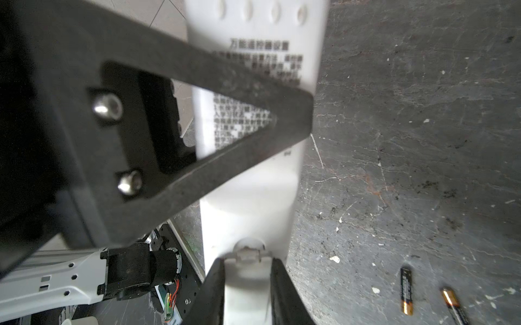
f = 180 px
(1) Relative to the claw's center line in the wrist camera, how far up or down is the battery @ (406, 273) (meters)?
Solution: 0.117 m down
(2) Which way is the battery @ (406, 273) from the fingertips, left or right, and how far (meters)?
Solution: 0.186 m to the right
(3) Advance the TCP 0.03 m along its approach direction: would it remain short of the battery @ (406, 273)? Write 1 for yes and 0 for no.
Solution: 1
